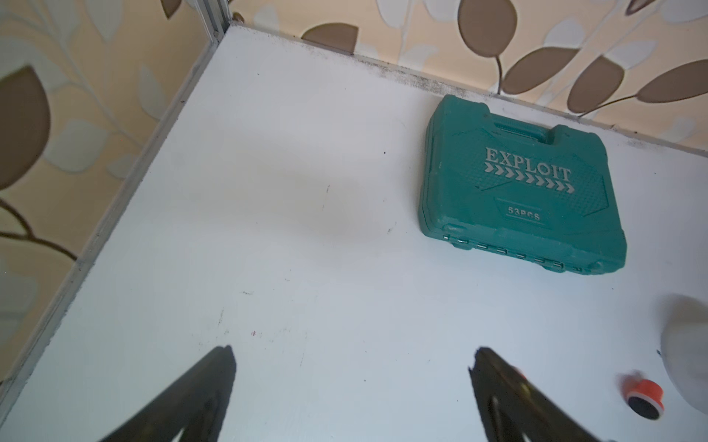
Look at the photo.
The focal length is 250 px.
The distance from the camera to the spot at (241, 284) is 0.282 metres.
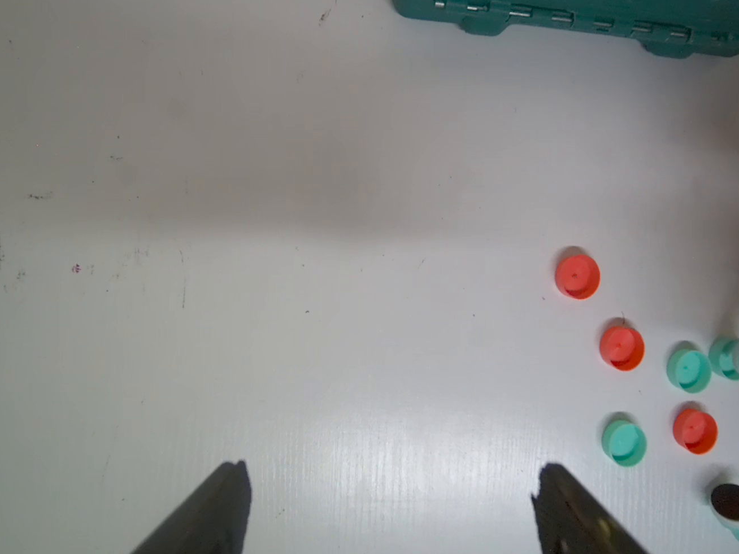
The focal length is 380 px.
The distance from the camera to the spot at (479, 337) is 0.235 metres.
